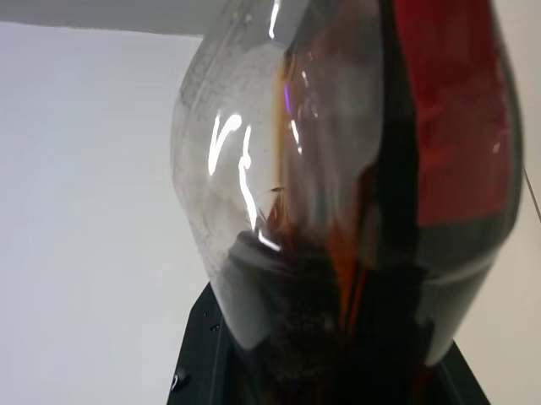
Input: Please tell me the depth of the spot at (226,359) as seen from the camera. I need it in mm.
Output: 60 mm from the camera.
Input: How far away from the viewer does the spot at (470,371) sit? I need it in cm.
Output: 6.9 cm.
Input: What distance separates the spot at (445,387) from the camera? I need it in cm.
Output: 6.3 cm from the camera.
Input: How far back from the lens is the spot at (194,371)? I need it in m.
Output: I'd say 0.061 m.
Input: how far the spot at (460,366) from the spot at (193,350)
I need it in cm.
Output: approx 5.4 cm
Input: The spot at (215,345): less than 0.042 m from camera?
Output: no
